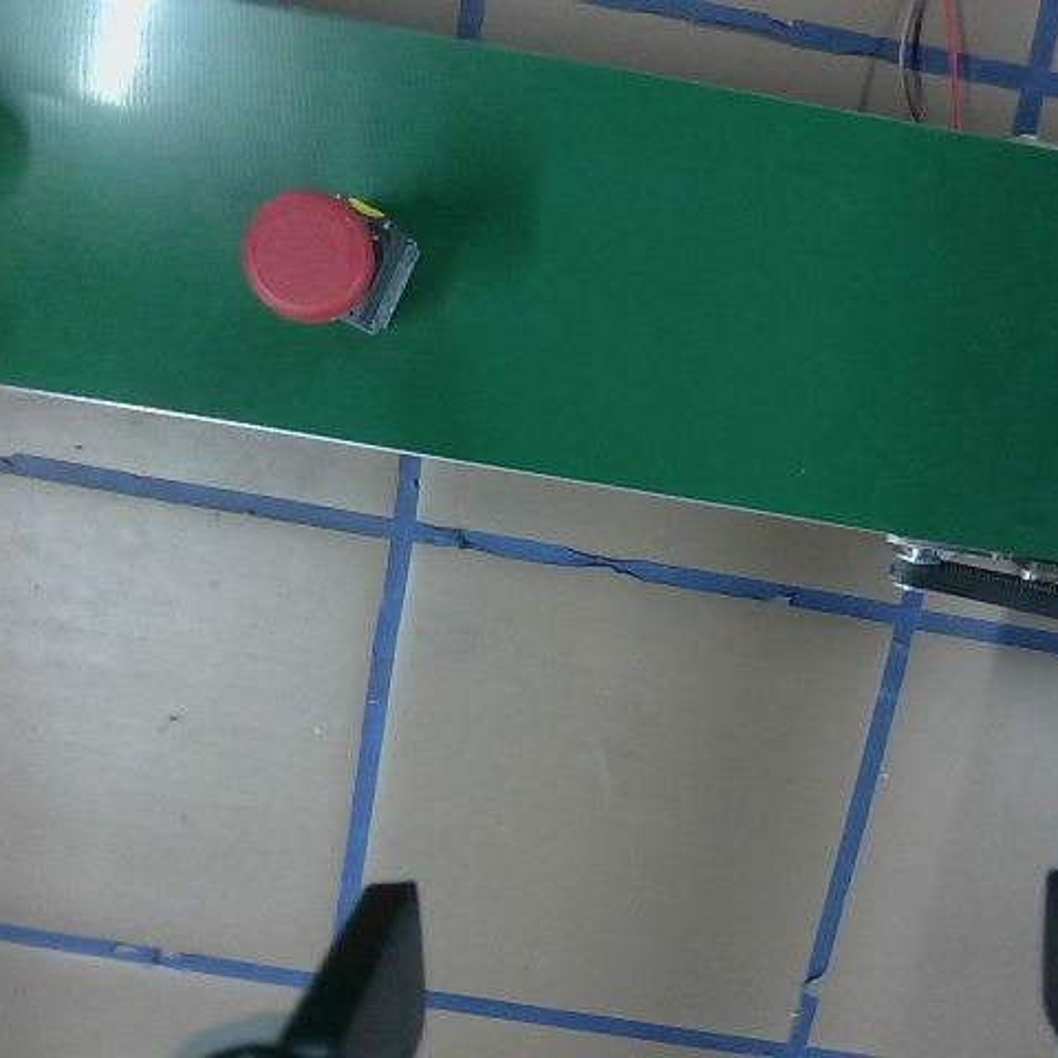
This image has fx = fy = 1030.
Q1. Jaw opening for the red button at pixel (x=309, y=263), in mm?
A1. 41 millimetres.

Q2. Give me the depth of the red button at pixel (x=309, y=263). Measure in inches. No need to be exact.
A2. 13 inches.

